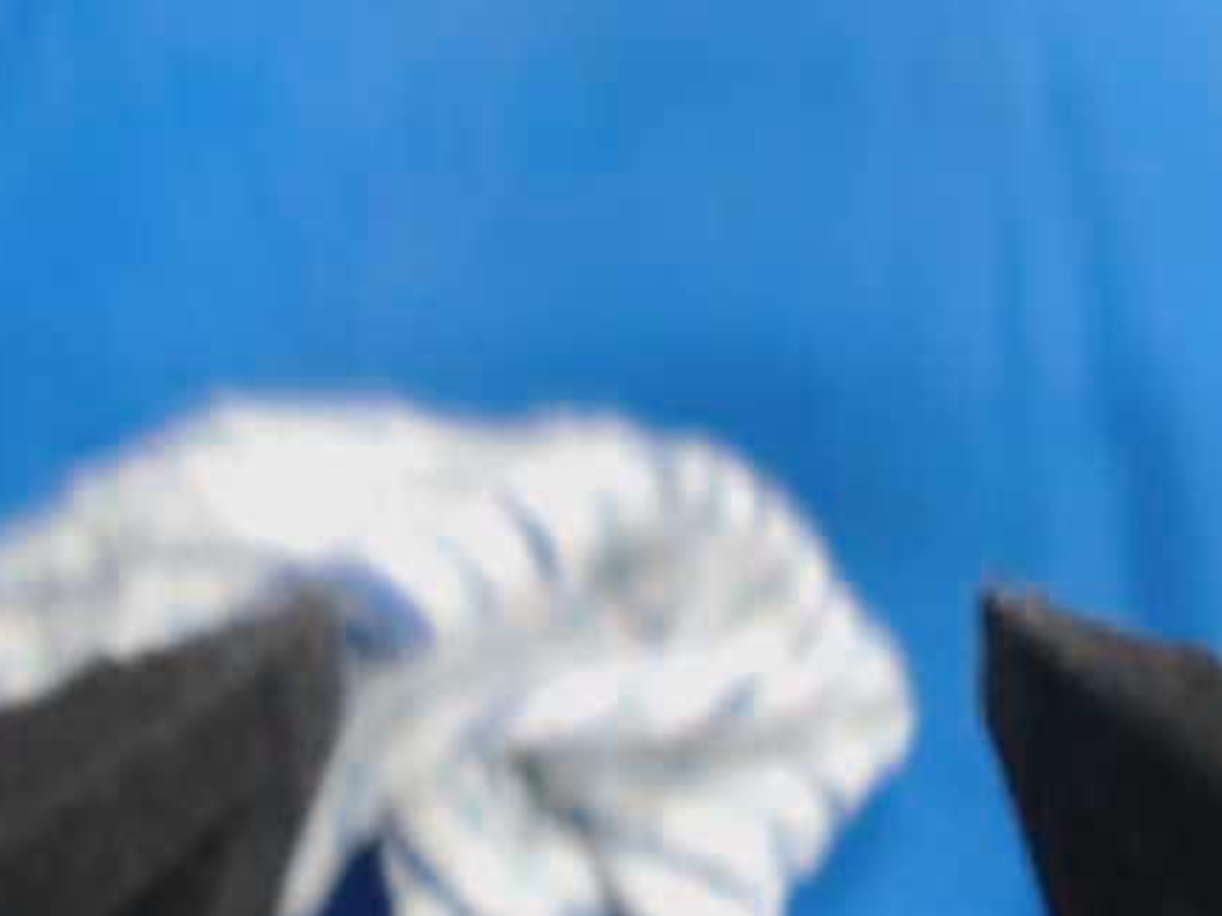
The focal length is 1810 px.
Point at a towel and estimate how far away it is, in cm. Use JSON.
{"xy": [503, 750], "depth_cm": 28.5}
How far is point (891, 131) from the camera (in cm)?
45.2
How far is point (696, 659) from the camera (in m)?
0.31
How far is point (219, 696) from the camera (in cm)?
13.0
